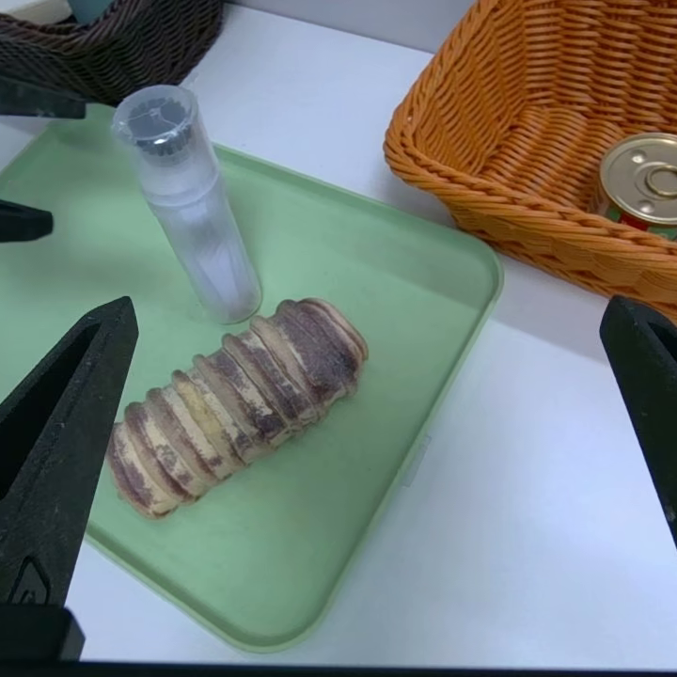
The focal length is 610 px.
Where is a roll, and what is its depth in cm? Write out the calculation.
Pixel: (235, 405)
Edge pixels: (114, 480), (353, 326)
Size in pixels = sqrt((353 - 114)^2 + (480 - 326)^2) = 284 px
True size ≈ 15.0 cm
Distance = focal length * true size / size in pixels = 610 * 15.0 / 284 = 32.2 cm
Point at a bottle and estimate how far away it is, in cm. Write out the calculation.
Pixel: (186, 203)
Edge pixels: (157, 220), (225, 189)
Size in pixels = sqrt((225 - 157)^2 + (220 - 189)^2) = 75 px
True size ≈ 3.6 cm
Distance = focal length * true size / size in pixels = 610 * 3.6 / 75 = 29.3 cm
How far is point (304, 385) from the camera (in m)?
0.32
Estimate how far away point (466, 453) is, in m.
0.33
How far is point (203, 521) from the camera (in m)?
0.33
